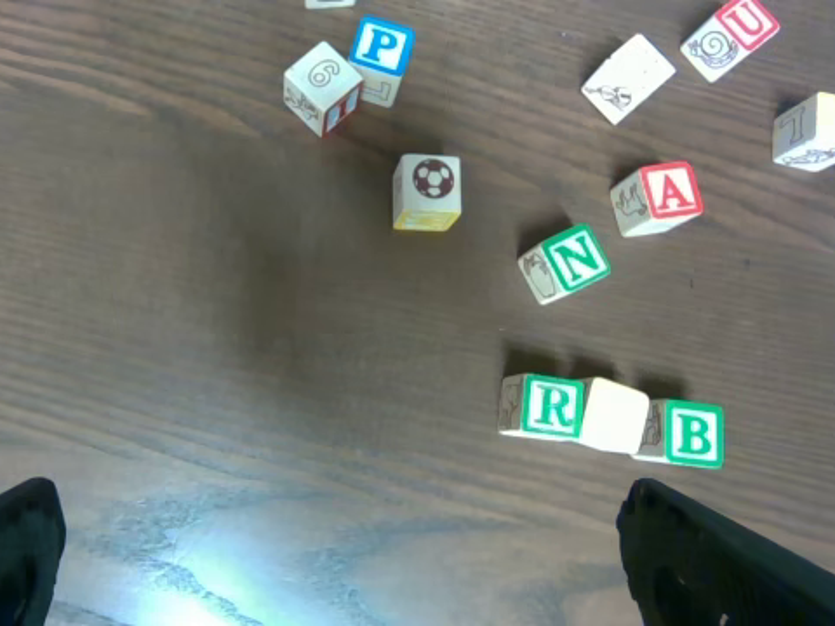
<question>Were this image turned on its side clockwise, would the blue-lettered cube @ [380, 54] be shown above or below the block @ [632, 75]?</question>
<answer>above</answer>
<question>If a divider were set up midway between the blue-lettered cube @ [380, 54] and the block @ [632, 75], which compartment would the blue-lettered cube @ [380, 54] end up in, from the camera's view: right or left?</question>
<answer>left</answer>
